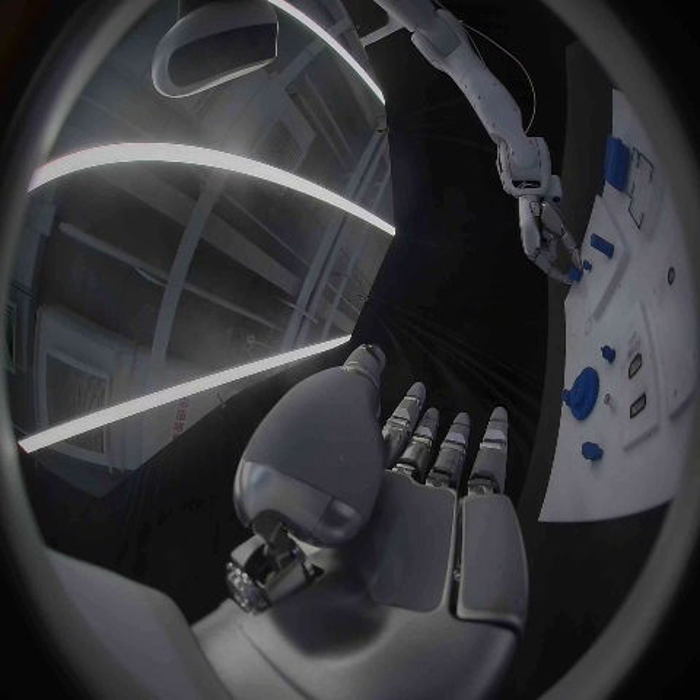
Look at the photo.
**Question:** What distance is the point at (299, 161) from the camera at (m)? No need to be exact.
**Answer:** Approximately 2.11 meters

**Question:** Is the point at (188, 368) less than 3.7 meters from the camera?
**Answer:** Yes

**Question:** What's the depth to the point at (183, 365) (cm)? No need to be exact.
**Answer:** Approximately 189 centimeters

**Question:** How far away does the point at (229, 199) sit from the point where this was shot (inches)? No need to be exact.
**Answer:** Approximately 65 inches

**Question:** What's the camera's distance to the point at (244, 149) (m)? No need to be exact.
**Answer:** Approximately 1.54 meters

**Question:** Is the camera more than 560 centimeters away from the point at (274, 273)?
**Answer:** No

